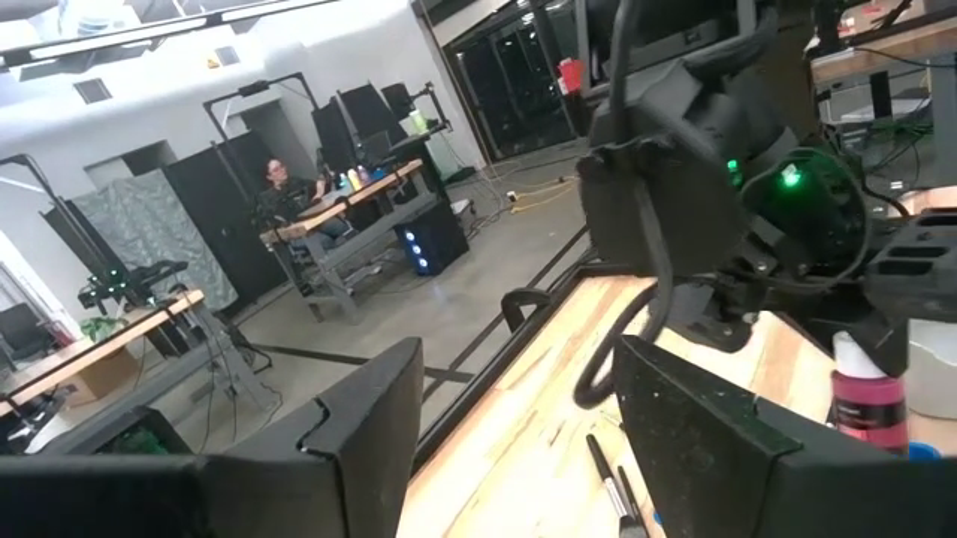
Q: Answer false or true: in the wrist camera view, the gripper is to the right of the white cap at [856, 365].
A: false
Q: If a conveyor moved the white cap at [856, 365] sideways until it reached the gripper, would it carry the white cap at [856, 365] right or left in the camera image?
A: left
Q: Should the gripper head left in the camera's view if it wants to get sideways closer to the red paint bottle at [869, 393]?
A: no
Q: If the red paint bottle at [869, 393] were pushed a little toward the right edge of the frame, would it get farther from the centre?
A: yes
